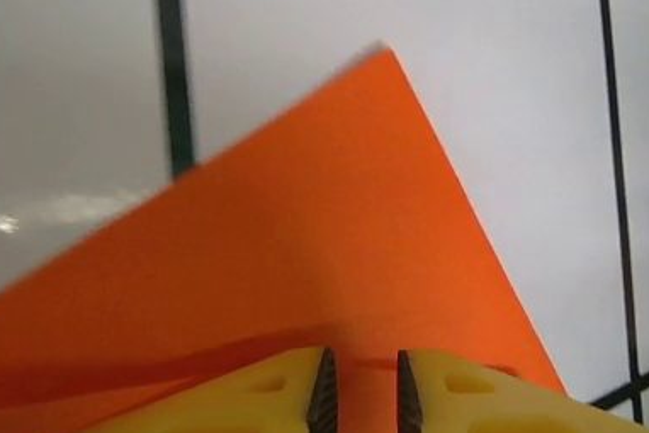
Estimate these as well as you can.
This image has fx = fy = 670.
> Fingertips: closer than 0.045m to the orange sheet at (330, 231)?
Yep.
